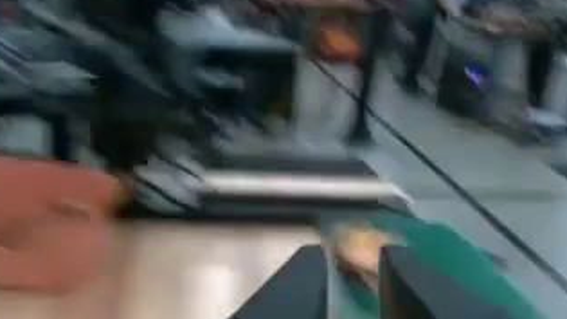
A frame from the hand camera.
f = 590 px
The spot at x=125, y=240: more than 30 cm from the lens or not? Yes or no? yes
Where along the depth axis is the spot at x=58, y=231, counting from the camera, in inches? 21.6 in
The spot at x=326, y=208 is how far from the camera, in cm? 78.9 cm
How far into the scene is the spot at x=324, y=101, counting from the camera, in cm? 434.6 cm
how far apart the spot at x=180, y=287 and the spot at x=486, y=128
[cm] 461.9 cm
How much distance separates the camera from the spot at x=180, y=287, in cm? 59.7 cm
